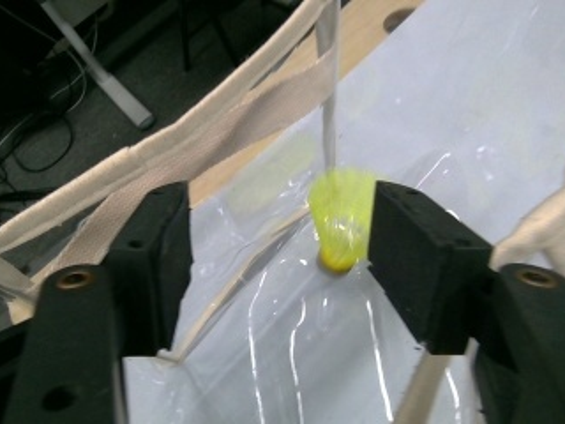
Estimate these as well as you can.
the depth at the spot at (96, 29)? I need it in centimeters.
Its depth is about 164.6cm.
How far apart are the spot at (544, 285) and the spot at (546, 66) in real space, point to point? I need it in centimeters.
That's roughly 38.0cm.
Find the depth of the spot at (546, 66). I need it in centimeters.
About 36.6cm.
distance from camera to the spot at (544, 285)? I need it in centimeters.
I'd estimate 7.3cm.
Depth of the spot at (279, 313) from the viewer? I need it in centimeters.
I'd estimate 30.7cm.
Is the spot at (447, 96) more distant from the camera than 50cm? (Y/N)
N.
